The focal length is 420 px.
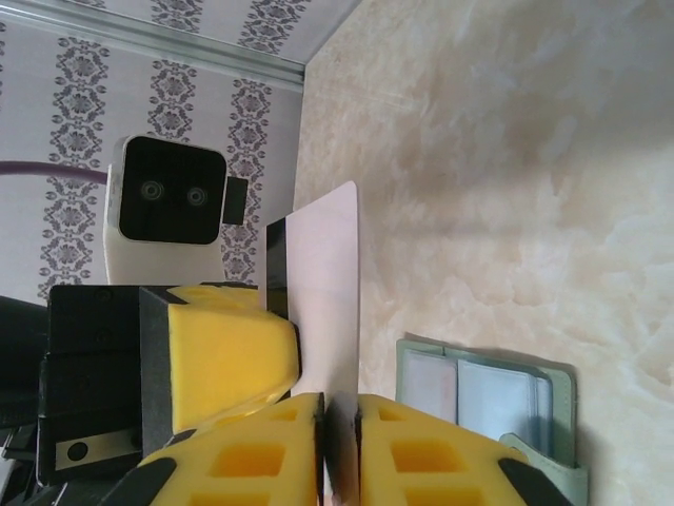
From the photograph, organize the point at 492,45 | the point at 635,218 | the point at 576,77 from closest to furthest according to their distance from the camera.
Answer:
the point at 635,218
the point at 576,77
the point at 492,45

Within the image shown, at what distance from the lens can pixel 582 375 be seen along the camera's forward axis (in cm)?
19.9

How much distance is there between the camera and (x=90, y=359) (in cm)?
14.6

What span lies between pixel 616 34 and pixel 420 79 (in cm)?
17.7

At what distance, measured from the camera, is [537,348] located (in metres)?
0.224

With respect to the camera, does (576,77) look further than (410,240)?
No

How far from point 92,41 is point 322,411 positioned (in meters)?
0.776

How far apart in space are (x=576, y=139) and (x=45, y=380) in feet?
0.836

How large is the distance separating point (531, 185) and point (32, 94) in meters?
0.724

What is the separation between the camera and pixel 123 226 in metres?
0.162

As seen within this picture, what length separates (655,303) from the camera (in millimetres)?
172

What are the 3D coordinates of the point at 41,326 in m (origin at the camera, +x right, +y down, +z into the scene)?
(-0.145, 0.034, 0.201)

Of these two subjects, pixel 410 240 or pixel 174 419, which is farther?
pixel 410 240

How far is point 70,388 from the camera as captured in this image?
141 mm

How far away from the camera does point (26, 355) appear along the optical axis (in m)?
0.192

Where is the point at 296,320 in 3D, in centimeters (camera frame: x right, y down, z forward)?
(-1.1, 1.7, 11.0)

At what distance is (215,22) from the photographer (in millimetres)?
634
